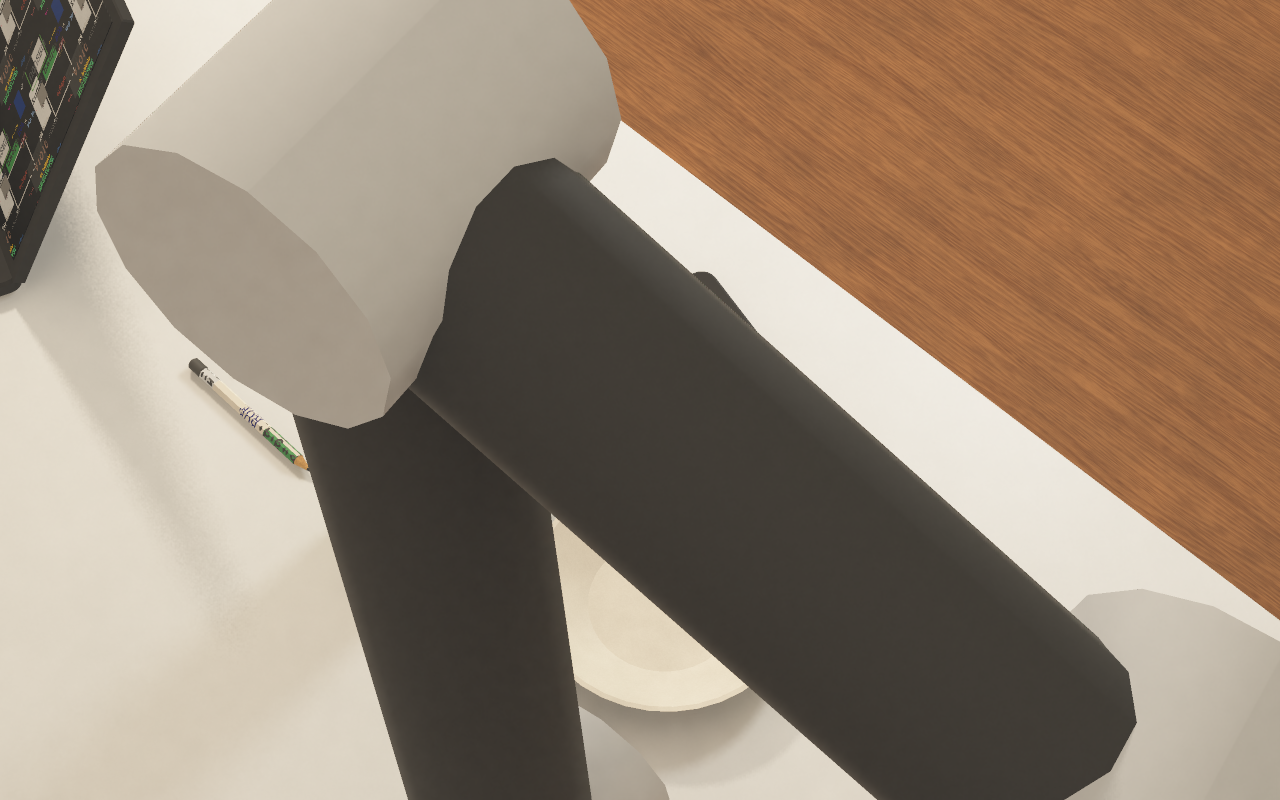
Operator: distance from camera to the pencil seen at 248,413 in m? A rough figure will do.
Robot: 1.3 meters.
Operator: Work out how much farther the point at 1261,617 lies from the camera than the point at 682,537 does. (in m) A rough figure will do.
Robot: 0.6 meters.
Operator: Is it more than 2 meters from the camera to the point at 1246,655? Write 1 for yes and 0 for no.
Robot: 0
Operator: Is distance camera to the point at 234,591 smaller than 0.7 meters? Write 1 for yes and 0 for no.
Robot: 0
Operator: Where along the depth axis is the point at 43,208, counting from the camera in m? A rough figure will do.
Robot: 1.3 meters.
